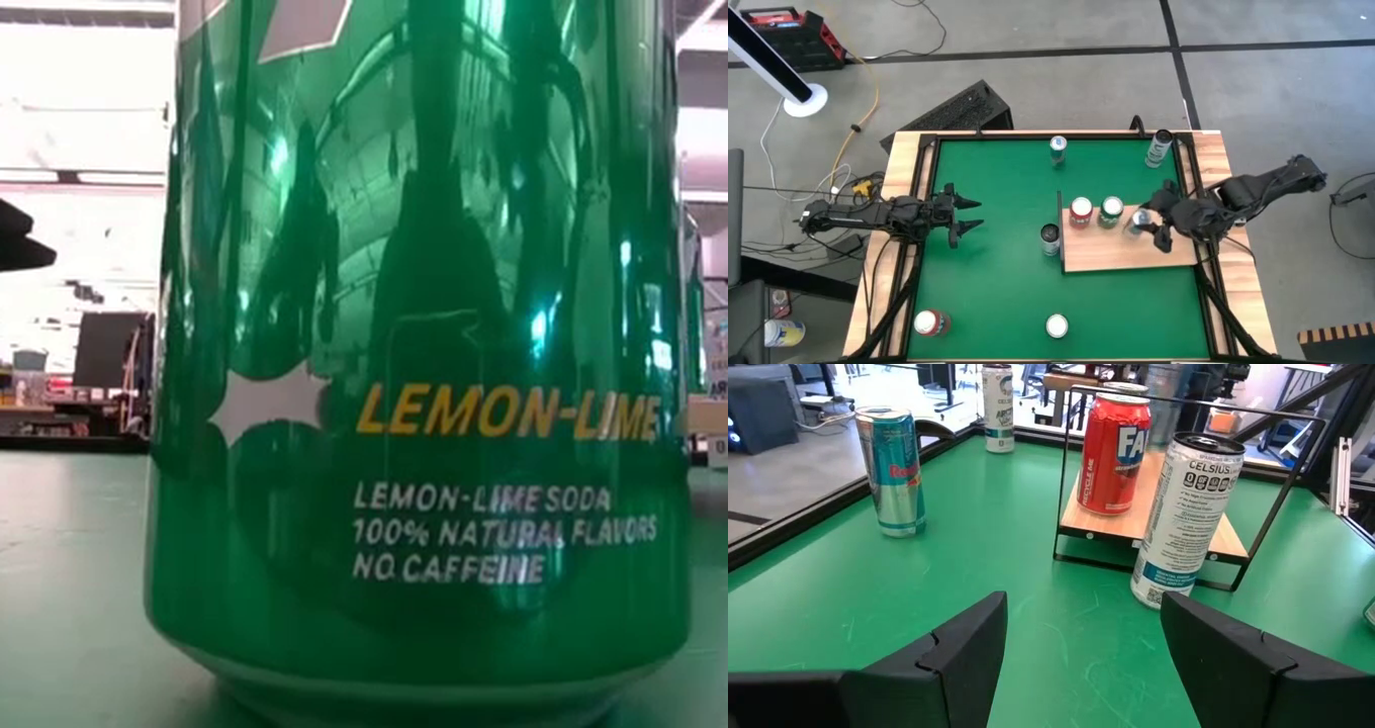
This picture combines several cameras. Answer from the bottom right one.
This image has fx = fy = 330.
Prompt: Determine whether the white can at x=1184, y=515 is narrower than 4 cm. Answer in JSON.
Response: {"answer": false}

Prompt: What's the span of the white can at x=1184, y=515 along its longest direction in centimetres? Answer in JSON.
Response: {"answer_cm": 15.9}

